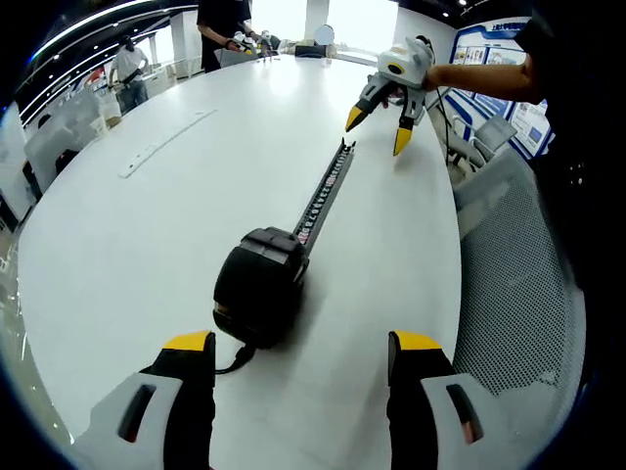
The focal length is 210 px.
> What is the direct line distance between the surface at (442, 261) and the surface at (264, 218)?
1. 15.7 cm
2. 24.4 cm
2
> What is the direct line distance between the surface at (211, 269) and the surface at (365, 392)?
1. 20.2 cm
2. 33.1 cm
1
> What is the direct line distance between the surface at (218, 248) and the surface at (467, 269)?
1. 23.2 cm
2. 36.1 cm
2
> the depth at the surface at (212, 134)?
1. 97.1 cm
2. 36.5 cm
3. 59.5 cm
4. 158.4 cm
2
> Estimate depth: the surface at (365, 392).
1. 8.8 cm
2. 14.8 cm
2
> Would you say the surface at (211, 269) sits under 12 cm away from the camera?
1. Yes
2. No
2
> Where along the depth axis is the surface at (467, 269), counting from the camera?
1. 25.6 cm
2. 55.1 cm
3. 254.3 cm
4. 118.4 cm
1
